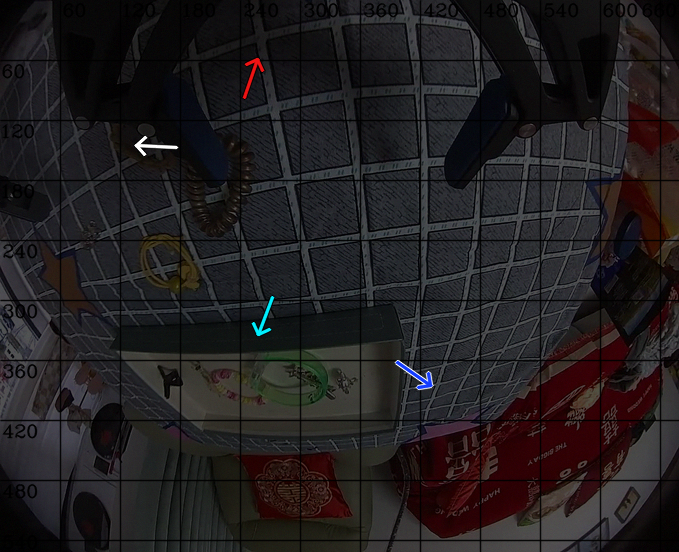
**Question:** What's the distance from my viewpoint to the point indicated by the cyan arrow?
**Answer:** 18.7cm

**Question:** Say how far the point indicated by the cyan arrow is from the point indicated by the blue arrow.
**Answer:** 21.9cm

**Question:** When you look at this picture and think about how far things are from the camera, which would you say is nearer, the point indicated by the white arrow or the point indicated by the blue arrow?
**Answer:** the point indicated by the white arrow

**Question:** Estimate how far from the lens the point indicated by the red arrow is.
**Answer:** 10.2cm

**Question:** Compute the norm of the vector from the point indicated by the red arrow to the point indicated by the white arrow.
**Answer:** 9.4cm

